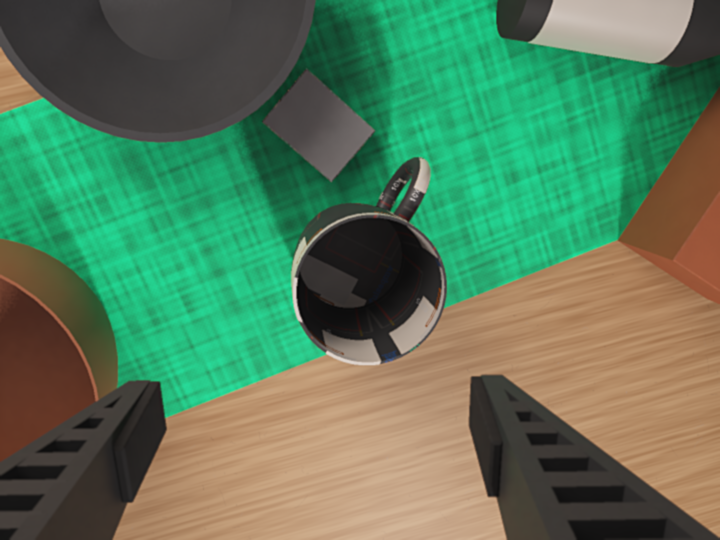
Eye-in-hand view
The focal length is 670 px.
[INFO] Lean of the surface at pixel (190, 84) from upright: 40°
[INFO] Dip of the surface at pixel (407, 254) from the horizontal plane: 83°
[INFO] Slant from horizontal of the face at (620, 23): 29°
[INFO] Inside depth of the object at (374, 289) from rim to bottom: 8.7 cm
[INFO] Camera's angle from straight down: 15°
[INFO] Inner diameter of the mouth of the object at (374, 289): 7.9 cm
